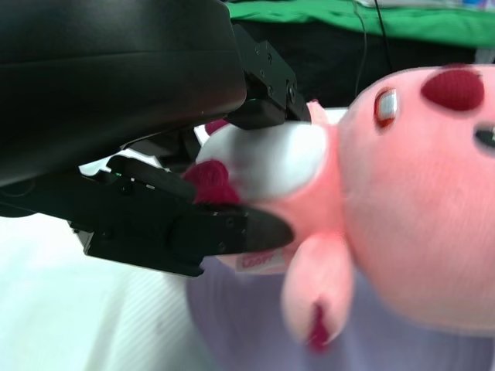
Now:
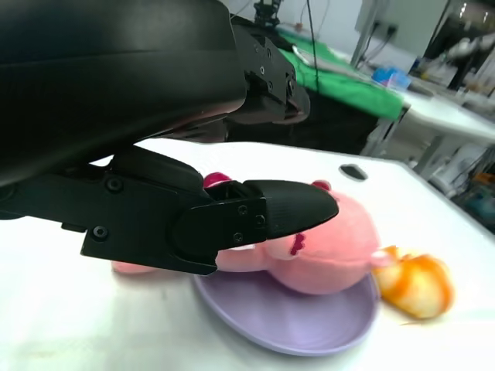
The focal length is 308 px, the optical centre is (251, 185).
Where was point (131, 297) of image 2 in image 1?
[118, 326]
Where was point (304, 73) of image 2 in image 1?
[361, 16]
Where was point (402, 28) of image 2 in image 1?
out of view
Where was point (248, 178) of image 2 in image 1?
[291, 153]
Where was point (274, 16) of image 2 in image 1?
out of view
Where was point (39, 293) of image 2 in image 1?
[12, 326]
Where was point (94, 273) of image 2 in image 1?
[80, 296]
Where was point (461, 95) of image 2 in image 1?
out of view
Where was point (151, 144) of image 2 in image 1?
hidden
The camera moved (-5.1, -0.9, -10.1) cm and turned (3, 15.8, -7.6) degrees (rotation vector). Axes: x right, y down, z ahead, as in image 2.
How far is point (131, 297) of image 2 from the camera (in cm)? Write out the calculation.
Match in image 1: (118, 326)
Lens distortion: small
Without the rotation = (118, 326) rotated by (-3, -15.8, 7.6) degrees = (-30, 347)
Disparity in x = -30 − 131 = -161 px
Pixels from centre = -30 − 251 = -281 px
Depth = (focal length × move right − pixels from centre × move ahead) ÷ disparity = (308 × (-5.1) − (-281) × (-10.1)) ÷ (-161) = (-1570.8 − 2838.1) ÷ (-161) = -4408.9 ÷ (-161) = 27.4 cm
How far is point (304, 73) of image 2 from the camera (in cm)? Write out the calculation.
Match in image 1: (361, 16)
Lens distortion: small
Without the rotation = (361, 16) rotated by (-3, -15.8, 7.6) degrees = (289, 55)
Disparity in y = 55 − 73 = -18 px
Pixels from centre = 55 − 185 = -130 px
Depth = (focal length × move down − pixels from centre × move ahead) ÷ disparity = (308 × (-0.9) − (-130) × (-10.1)) ÷ (-18) = (-277.2 − 1313) ÷ (-18) = -1590.2 ÷ (-18) = 88.3 cm
